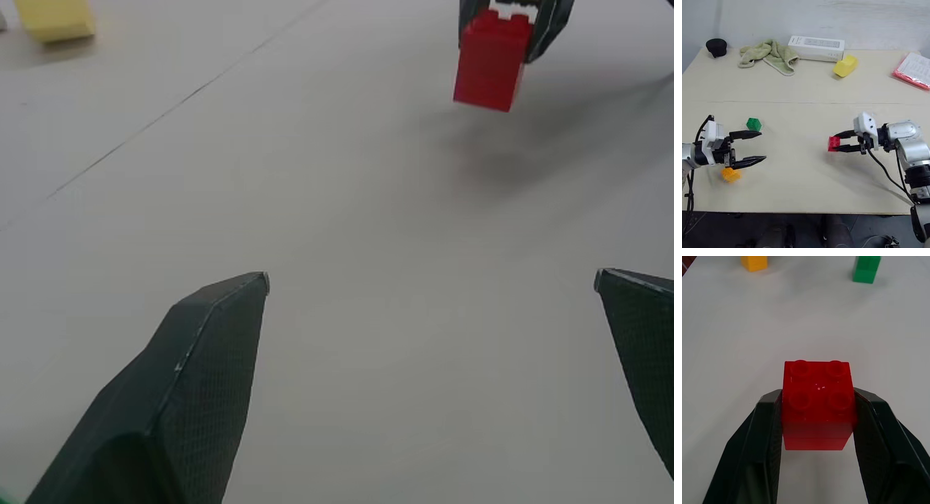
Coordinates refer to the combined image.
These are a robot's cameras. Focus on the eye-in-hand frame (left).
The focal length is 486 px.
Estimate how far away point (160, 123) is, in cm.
34.0
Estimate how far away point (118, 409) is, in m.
0.06
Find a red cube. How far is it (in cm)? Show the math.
Pixel: (493, 59)
Edges: (459, 50), (522, 66)
Apparent span = sqrt((522 - 459)^2 + (66 - 50)^2) = 65 px
Real span ≈ 3.5 cm
Distance = focal length * real span / apparent span = 486 * 3.5 / 65 = 26.2 cm
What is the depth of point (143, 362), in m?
0.06
